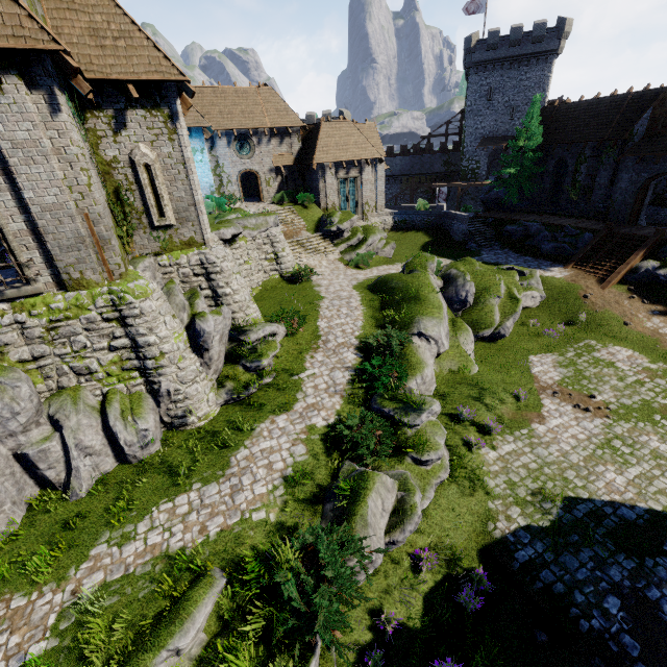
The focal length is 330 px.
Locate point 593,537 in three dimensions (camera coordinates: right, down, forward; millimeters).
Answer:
(7541, 5909, 9672)

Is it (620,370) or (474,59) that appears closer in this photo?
(620,370)

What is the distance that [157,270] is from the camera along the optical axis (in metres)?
13.3

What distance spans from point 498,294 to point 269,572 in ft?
60.9

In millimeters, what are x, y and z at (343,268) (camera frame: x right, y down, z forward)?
(749, -4926, 25219)

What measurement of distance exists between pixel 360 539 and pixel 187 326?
8.81 meters

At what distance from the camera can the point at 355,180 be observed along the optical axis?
104 ft

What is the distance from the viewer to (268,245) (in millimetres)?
21625

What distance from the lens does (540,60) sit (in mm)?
41781

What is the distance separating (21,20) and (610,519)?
66.3 ft

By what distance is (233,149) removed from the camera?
2880 centimetres

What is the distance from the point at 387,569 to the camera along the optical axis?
29.1 ft

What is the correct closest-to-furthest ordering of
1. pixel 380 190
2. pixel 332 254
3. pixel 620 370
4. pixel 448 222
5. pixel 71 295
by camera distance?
pixel 71 295 < pixel 620 370 < pixel 332 254 < pixel 448 222 < pixel 380 190

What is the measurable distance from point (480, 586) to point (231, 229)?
18.3 metres

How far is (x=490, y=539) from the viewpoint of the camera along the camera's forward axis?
10031mm

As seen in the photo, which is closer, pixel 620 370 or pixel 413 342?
pixel 413 342

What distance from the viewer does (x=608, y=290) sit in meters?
21.3

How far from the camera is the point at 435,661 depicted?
755cm

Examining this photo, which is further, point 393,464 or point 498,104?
point 498,104

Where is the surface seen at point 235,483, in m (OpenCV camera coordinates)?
(-2.87, 4.36, 9.72)

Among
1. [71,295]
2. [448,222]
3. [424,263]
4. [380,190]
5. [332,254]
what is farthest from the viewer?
[380,190]

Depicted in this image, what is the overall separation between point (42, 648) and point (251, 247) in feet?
60.1

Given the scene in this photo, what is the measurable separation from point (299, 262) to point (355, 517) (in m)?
19.6
